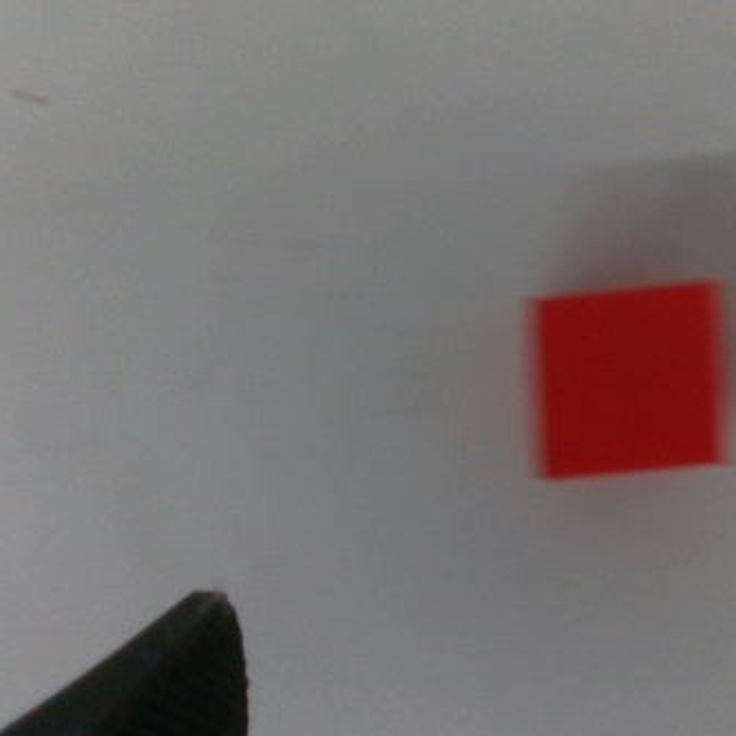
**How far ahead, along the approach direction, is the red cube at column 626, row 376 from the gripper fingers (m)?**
0.138 m

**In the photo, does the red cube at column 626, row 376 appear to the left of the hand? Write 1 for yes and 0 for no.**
0

